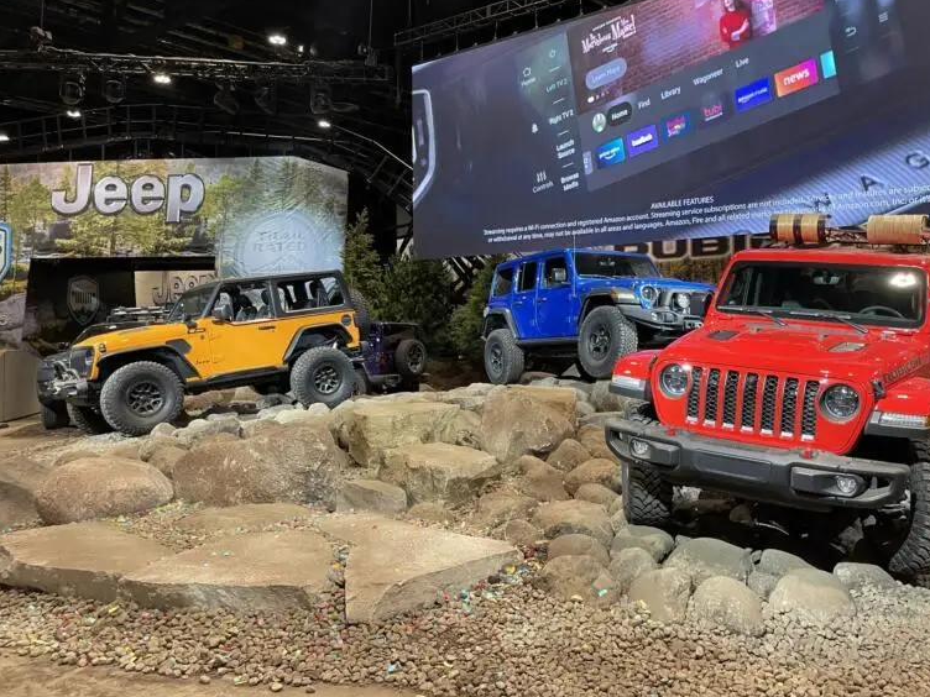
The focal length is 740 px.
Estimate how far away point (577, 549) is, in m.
3.662
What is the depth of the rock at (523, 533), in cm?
403.7
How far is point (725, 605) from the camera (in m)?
3.141
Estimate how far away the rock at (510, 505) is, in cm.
449.6
